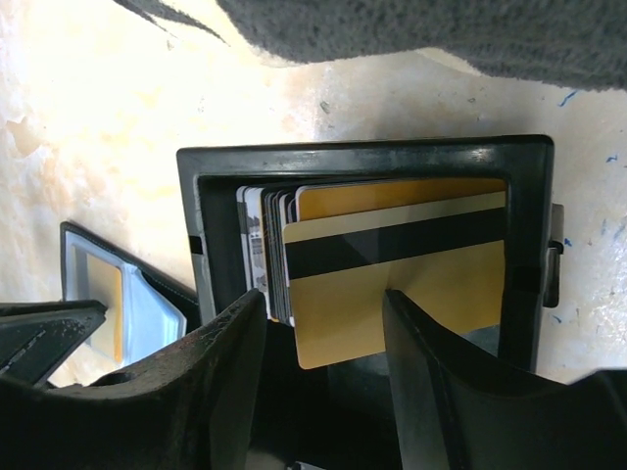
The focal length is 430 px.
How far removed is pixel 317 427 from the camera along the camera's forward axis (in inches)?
9.07

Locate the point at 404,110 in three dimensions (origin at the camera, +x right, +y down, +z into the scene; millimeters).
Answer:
(40, -55, 184)

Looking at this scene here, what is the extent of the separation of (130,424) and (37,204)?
1.203 ft

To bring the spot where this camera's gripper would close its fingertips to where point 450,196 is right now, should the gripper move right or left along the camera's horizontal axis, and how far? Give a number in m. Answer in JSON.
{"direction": "right", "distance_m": 0.039}

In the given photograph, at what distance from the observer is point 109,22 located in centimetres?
25.9

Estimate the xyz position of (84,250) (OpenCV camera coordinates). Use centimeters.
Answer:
(-16.8, 1.1, 32.0)

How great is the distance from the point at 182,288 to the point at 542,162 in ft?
0.782

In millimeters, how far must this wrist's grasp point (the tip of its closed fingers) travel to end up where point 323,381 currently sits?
106

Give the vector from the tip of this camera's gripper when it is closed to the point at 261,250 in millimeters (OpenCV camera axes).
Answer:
(-23, -16, 4)

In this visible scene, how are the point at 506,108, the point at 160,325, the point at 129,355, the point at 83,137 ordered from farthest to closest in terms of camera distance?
the point at 129,355 > the point at 83,137 > the point at 160,325 > the point at 506,108

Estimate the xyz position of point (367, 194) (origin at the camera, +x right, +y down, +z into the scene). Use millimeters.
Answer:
(17, -13, 133)

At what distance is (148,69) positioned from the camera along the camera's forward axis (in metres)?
0.253

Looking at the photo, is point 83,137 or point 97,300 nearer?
point 83,137

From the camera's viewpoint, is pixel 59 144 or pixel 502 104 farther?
pixel 59 144

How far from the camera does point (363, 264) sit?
0.137 metres

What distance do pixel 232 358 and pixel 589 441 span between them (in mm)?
77

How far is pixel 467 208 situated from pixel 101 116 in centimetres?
25.2

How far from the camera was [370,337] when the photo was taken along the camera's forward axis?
14.4 cm

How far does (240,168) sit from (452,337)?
86mm

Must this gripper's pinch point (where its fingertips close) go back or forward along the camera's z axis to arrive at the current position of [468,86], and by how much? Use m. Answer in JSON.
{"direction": "forward", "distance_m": 0.020}

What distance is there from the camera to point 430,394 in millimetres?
78

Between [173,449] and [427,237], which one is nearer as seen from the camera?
[173,449]

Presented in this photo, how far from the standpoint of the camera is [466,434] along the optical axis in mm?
59

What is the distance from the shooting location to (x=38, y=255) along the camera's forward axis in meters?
0.375

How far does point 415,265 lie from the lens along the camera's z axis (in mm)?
137

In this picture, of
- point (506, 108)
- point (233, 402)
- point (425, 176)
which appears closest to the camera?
point (233, 402)

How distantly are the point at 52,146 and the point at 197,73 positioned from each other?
0.156 m
